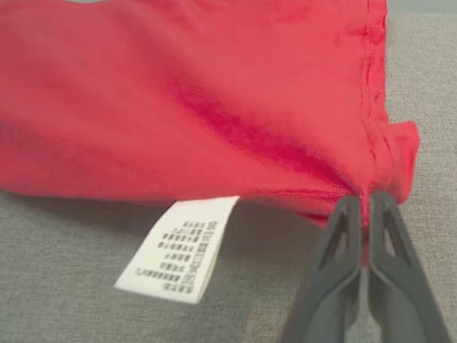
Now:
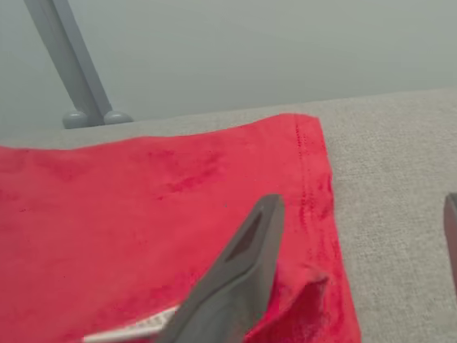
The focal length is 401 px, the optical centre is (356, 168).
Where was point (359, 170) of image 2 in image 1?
[447, 63]
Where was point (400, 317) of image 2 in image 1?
out of view
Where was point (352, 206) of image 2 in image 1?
[440, 87]
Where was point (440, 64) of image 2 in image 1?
out of view
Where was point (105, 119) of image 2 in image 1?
hidden
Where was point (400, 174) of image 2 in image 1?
out of view
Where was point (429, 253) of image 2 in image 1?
out of view
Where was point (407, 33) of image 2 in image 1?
out of view
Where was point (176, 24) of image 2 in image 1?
out of view
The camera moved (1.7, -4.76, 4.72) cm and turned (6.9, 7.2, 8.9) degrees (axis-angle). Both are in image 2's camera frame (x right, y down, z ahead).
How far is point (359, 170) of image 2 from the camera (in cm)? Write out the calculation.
Same point in image 1: (447, 63)
Lens distortion: small
With the camera's turn undone = (447, 63) rotated by (-6.9, -7.2, -8.9) degrees = (381, 106)
Disparity in y = 106 - 170 = -64 px
Pixels from centre = 106 - 168 = -62 px
Depth = (focal length × move down - pixels from centre × move ahead) / disparity = (401 × (-4.76) - (-62) × 4.72) / (-64) = (-1908.76 - (-292.64)) / (-64) = -1616.12 / (-64) = 25.3 cm
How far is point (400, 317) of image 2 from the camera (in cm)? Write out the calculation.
Same point in image 1: out of view, so can't triangulate
Estimated depth ≈ 16.6 cm
